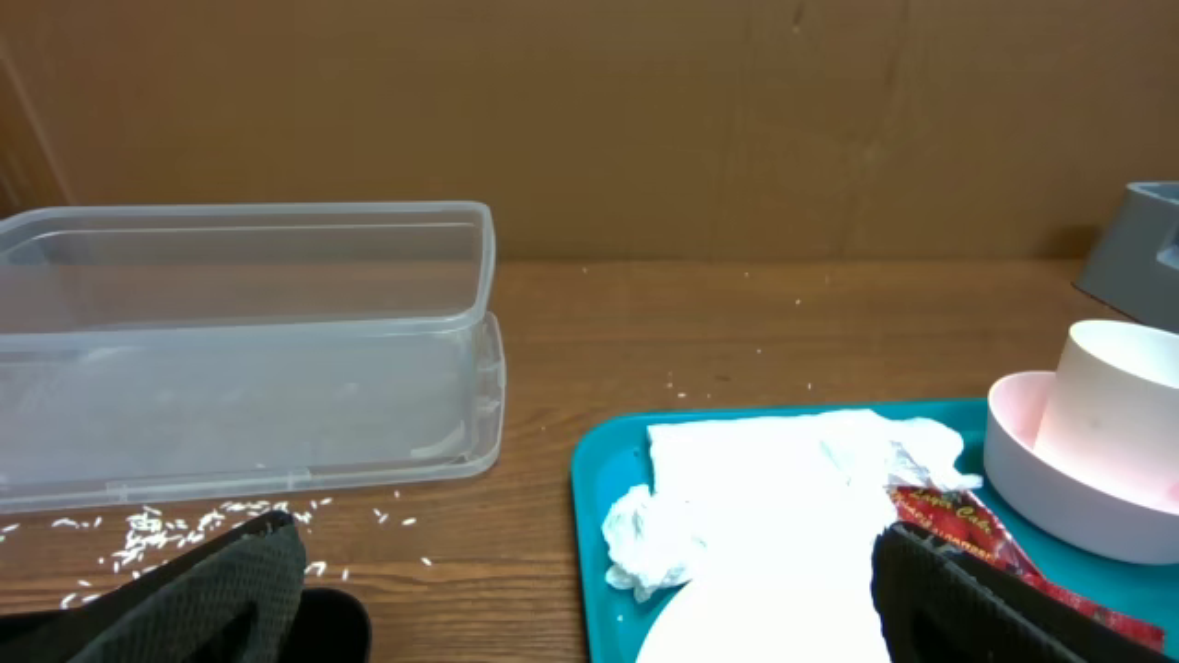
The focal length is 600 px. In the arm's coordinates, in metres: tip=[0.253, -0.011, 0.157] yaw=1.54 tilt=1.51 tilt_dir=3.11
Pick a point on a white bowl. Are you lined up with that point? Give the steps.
White bowl: pixel (1119, 527)
Where the gripper would land, going straight down: below the image
Offset right in the image ≈ 0.257 m
Offset up in the image ≈ 0.136 m
Image right, in the arm's axes = (cos(yaw), sin(yaw)) = (cos(1.54), sin(1.54)) = (0.031, 1.000)
Image up, in the arm's axes = (-sin(yaw), cos(yaw)) = (-1.000, 0.031)
Move = offset right · image right + offset up · image up = 0.257 · (0.031, 1.000) + 0.136 · (-1.000, 0.031) = (-0.128, 0.261) m
New position = tip + move = (0.253, -0.011) + (-0.128, 0.261) = (0.125, 0.250) m
Length of the move = √((-0.128)² + 0.261²) = 0.291 m
Lined up (within 0.02 m)? 0.291 ≥ 0.02, so no
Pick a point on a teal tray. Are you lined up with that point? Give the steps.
Teal tray: pixel (1132, 588)
Where the gripper would land, going straight down: below the image
Offset right in the image ≈ 0.268 m
Offset up in the image ≈ 0.125 m
Image right, in the arm's axes = (cos(yaw), sin(yaw)) = (cos(1.54), sin(1.54)) = (0.031, 1.000)
Image up, in the arm's axes = (-sin(yaw), cos(yaw)) = (-1.000, 0.031)
Move = offset right · image right + offset up · image up = 0.268 · (0.031, 1.000) + 0.125 · (-1.000, 0.031) = (-0.117, 0.272) m
New position = tip + move = (0.253, -0.011) + (-0.117, 0.272) = (0.136, 0.261) m
Length of the move = √((-0.117)² + 0.272²) = 0.296 m
Lined up (within 0.02 m)? 0.296 ≥ 0.02, so no
